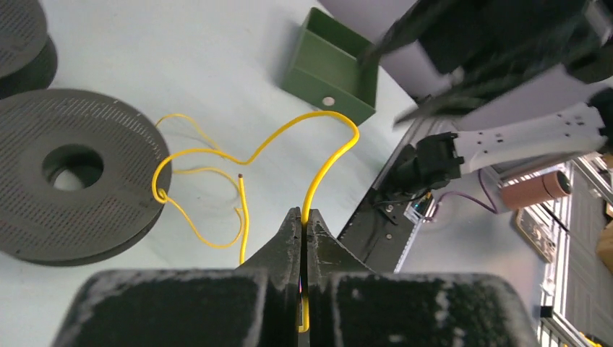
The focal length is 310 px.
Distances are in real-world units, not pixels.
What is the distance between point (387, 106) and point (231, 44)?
14.66 inches

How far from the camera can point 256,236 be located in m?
0.471

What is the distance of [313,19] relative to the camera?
0.672 meters

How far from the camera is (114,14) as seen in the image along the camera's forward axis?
49.8 cm

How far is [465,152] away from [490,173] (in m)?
0.387

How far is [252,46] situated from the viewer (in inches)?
23.96

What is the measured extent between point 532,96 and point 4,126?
907 millimetres

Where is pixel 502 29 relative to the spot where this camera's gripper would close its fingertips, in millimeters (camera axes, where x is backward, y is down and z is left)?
(-58, -117, -132)

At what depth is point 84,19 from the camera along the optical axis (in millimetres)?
473

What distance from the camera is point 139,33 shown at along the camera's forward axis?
1.659ft

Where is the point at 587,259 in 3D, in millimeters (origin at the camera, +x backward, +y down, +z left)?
(-898, 251, -811)

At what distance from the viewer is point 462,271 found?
0.643 m

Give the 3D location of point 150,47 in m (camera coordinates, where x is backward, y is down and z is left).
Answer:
(-0.506, -0.207, 0.259)

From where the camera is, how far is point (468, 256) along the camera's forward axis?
0.670 m

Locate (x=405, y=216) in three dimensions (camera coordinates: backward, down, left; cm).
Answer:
(-62.1, 8.5, -19.2)

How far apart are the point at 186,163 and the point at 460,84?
1.266ft

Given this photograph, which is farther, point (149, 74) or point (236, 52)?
point (236, 52)

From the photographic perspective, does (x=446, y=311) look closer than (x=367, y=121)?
Yes

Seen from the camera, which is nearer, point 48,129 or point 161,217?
point 48,129

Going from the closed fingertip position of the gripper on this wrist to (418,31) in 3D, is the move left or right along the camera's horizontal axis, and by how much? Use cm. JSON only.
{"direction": "right", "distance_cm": 7.6}

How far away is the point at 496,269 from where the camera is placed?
697 mm

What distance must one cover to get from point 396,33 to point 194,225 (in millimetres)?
358

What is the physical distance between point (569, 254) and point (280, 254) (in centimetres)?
108.9

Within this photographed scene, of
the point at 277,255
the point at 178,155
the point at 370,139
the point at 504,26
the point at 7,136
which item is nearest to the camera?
the point at 277,255

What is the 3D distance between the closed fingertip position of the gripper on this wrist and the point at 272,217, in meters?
0.354

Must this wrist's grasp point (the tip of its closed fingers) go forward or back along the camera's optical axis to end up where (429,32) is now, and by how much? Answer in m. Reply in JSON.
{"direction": "forward", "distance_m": 0.093}

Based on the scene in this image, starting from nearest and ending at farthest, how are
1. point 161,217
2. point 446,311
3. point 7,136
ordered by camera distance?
point 446,311
point 7,136
point 161,217
